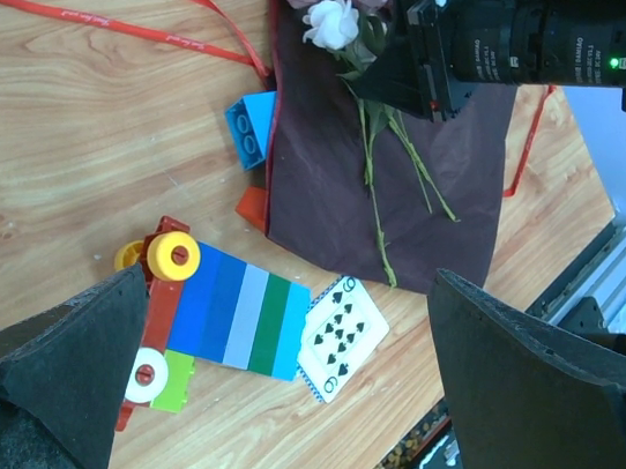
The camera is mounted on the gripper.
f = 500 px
(1) If someone said the bouquet is to the right of the bright blue plastic toy block near (x=251, y=113) in this photo, would they be right?
A. yes B. no
Solution: A
(2) Reading the scene right to left like a line of text, which comes first, the white card near (x=345, y=329) or the bright blue plastic toy block near (x=251, y=113)?
A. the bright blue plastic toy block B. the white card
Solution: B
(3) Would the white card near (x=345, y=329) have a bigger row number than the bouquet in an image array where row 0 is the top?
A. yes B. no
Solution: A
